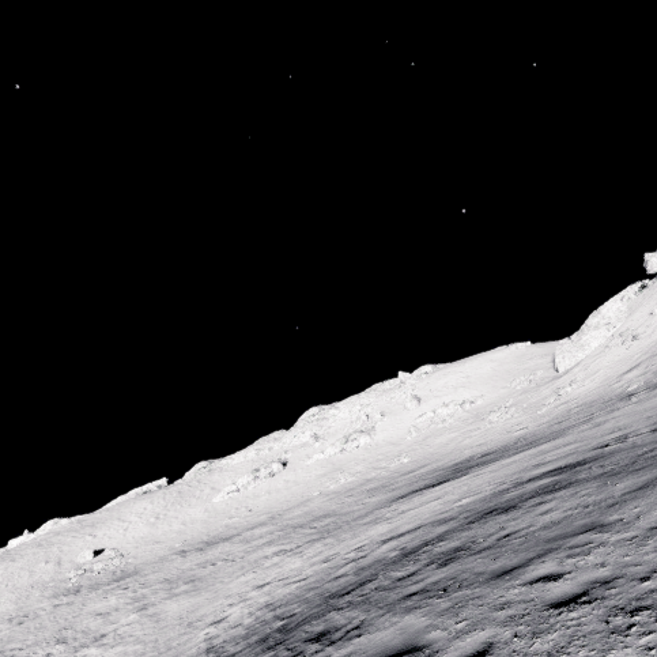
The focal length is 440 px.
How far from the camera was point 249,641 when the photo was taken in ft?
42.4

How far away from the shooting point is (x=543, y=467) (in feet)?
57.2

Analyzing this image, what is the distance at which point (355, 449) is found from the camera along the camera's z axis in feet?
220

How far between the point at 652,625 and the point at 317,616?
894 cm

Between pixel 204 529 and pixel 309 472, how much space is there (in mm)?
16819

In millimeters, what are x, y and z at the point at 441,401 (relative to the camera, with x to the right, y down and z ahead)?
(17921, 12047, 69083)

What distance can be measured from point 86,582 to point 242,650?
50.2m

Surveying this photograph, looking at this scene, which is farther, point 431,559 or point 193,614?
point 193,614

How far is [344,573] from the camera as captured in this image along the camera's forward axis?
1543 centimetres

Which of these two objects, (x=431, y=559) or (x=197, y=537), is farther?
(x=197, y=537)

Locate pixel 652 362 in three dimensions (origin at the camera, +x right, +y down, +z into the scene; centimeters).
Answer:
(3051, 343, 4141)

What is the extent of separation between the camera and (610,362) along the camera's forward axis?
1948 inches

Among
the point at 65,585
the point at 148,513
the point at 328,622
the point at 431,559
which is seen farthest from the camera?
the point at 148,513

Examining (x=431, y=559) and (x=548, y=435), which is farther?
(x=548, y=435)

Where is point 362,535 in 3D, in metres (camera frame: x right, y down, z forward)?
(1.77, 10.95, 22.41)

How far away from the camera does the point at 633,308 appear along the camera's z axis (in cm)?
5802

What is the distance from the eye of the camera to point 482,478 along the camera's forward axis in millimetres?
22919

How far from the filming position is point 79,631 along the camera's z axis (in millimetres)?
32884

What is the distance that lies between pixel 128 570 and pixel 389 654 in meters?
56.0

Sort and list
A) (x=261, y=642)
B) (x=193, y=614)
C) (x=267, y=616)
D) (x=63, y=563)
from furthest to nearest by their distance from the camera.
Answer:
(x=63, y=563) > (x=193, y=614) > (x=267, y=616) > (x=261, y=642)

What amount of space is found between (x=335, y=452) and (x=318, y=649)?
61798 mm

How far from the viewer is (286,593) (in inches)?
726

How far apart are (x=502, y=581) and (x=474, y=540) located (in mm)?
4418
